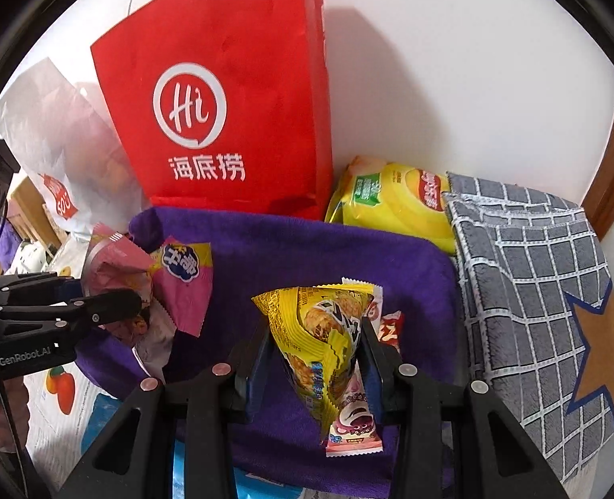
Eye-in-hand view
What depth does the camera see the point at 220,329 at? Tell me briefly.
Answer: 8 inches.
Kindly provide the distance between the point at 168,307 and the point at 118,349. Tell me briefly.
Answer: Best guess: 4 inches.
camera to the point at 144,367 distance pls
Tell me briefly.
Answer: Looks like 6 inches.
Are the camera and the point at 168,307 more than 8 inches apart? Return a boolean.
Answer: False
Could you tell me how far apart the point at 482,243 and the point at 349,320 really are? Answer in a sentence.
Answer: My estimate is 6 inches.
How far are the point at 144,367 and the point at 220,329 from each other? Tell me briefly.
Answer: Approximately 3 inches.
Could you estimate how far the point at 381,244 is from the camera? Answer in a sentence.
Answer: The depth is 8 inches.
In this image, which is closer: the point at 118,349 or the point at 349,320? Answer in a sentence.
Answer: That's the point at 349,320.
